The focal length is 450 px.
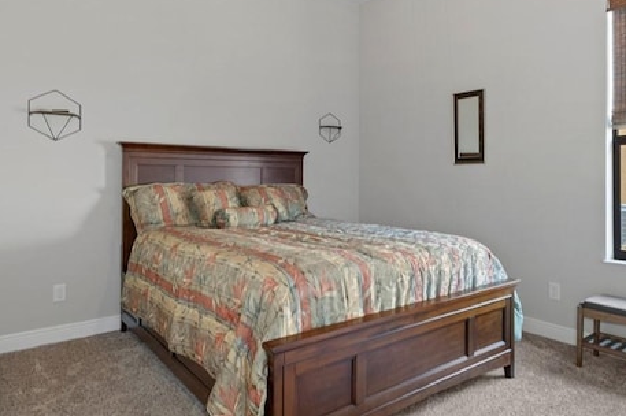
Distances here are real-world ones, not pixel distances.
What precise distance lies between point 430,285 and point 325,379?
0.75 meters

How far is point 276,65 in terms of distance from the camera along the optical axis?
4347mm

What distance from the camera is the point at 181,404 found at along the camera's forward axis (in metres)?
2.37

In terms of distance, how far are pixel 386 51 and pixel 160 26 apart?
224cm

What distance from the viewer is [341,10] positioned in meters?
4.78

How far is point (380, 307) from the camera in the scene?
2093mm

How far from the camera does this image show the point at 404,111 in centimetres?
444

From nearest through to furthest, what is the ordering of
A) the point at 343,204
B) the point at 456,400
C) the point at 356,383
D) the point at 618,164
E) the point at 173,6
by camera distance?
the point at 356,383 < the point at 456,400 < the point at 618,164 < the point at 173,6 < the point at 343,204

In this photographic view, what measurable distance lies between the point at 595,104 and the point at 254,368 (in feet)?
9.29

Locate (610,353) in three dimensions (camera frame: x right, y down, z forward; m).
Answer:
(1.79, 0.87, 2.71)

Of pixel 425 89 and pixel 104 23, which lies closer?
pixel 104 23

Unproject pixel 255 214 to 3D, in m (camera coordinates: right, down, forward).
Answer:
(-0.42, 0.04, 3.36)

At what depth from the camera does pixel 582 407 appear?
230cm

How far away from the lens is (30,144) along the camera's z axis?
10.3 ft

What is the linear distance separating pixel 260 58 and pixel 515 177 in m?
2.52

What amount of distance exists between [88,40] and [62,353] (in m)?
2.22

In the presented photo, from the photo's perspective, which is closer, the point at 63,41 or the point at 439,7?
the point at 63,41

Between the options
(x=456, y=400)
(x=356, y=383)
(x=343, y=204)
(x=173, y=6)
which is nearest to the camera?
(x=356, y=383)

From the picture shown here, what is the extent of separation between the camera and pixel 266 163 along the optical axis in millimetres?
4228

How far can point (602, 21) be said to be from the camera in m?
2.94

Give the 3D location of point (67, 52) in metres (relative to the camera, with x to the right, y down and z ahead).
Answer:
(-1.77, -1.13, 3.26)

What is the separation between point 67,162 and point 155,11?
4.56 ft

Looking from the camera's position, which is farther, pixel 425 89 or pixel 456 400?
pixel 425 89
